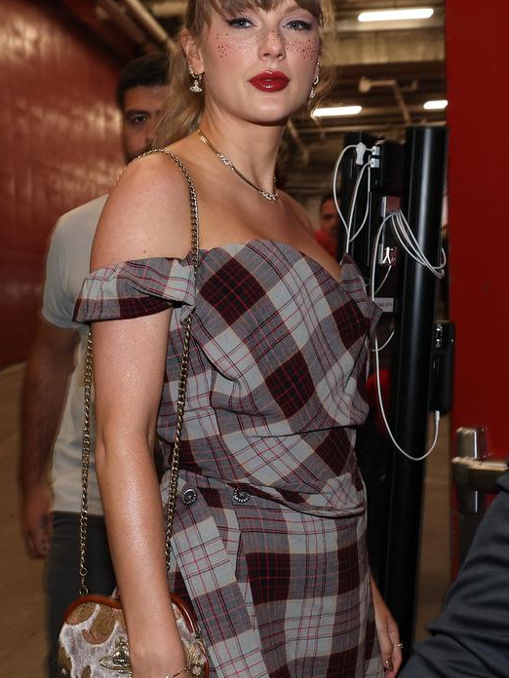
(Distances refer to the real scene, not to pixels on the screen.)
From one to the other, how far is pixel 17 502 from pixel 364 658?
481 cm

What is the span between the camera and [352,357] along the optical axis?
1.48 metres

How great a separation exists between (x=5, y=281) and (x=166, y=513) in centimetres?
868

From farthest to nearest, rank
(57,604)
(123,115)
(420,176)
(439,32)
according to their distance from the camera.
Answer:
(439,32) → (123,115) → (57,604) → (420,176)

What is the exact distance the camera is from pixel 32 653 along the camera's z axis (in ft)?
13.4

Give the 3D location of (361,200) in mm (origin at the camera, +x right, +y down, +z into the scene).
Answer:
(197, -256, 1775)

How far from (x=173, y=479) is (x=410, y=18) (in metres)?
13.5

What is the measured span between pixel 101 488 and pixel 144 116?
54.1 inches

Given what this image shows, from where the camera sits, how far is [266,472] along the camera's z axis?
132 centimetres

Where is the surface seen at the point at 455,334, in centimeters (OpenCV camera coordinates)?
(32, -1, 154)

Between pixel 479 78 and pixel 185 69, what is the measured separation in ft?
1.69

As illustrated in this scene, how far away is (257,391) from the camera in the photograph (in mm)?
1323

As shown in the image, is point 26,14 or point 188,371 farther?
point 26,14

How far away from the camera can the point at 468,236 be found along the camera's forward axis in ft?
4.87

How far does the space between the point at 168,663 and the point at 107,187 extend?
1234cm

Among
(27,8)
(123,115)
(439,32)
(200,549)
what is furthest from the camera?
(439,32)

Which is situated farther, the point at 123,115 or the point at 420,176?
the point at 123,115

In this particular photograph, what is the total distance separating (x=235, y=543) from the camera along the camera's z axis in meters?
1.30

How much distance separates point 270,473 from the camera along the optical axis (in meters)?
1.32

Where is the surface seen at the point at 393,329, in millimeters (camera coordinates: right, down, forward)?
(240, -16, 1672)

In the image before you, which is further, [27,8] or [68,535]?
[27,8]

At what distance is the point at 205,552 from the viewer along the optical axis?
1296 mm

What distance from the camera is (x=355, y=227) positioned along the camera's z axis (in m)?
1.78
